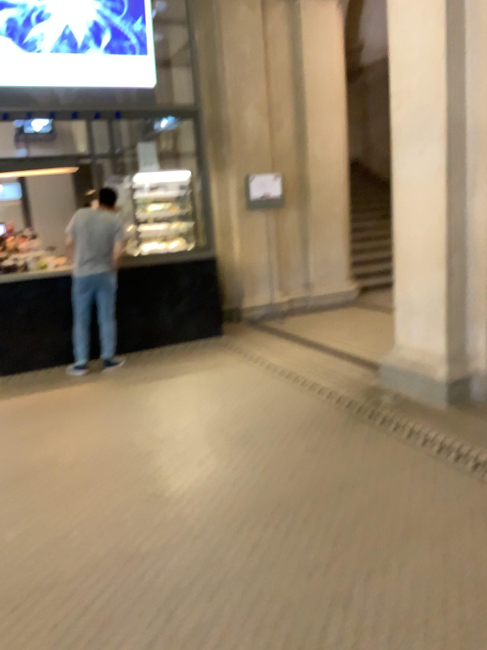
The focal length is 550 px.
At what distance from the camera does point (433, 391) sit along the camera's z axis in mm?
3865

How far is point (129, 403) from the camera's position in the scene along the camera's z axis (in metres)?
4.35

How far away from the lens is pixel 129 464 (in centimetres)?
327

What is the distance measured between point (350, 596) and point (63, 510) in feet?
5.02

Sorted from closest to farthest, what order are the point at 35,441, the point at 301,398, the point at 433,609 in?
the point at 433,609 < the point at 35,441 < the point at 301,398

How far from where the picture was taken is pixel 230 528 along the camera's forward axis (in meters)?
2.55

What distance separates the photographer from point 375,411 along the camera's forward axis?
380 cm

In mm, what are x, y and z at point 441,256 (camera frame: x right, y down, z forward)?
(1337, -452, 3715)

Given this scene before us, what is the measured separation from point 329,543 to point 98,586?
98 centimetres

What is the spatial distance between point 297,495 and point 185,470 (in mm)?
708

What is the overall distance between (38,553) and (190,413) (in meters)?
1.70

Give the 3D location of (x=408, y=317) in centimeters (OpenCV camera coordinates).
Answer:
(123, -4, 409)

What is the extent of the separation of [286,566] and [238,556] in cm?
22

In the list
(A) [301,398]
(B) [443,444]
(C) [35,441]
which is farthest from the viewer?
(A) [301,398]

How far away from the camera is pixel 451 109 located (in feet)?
11.7

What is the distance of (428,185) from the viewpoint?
372 centimetres

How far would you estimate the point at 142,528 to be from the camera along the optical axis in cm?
260

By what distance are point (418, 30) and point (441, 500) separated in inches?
112

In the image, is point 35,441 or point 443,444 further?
point 35,441

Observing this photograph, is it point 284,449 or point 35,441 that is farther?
point 35,441

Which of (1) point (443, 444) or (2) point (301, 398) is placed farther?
(2) point (301, 398)

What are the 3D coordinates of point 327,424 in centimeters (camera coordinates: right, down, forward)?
(55, 67, 365)

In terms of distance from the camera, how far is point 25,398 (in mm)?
4660
